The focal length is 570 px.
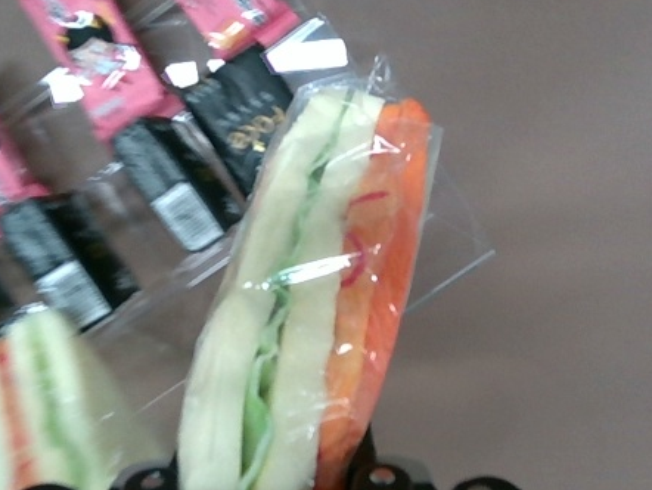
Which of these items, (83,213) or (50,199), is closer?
(50,199)

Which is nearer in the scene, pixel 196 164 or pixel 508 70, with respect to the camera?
pixel 196 164

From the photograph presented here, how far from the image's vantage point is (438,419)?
0.45 metres

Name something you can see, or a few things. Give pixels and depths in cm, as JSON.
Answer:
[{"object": "sandwich", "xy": [309, 306], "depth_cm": 12.8}]

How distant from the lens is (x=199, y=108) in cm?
30.0

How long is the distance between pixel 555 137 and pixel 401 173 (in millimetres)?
324

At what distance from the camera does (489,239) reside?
433mm

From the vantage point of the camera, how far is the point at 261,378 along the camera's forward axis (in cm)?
12.1

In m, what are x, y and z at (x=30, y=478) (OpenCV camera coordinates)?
(-0.122, 0.096, 0.233)

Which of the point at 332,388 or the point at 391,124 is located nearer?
the point at 332,388

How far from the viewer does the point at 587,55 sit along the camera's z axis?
1.360 feet

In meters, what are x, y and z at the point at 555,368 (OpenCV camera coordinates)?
(0.180, 0.097, 0.448)

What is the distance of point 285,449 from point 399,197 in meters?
0.07

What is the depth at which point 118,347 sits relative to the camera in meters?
0.44

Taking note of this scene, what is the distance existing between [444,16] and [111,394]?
0.33 metres

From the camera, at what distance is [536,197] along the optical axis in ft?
1.41

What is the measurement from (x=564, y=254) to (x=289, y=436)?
1.222 feet

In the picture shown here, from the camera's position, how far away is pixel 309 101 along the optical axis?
0.497ft
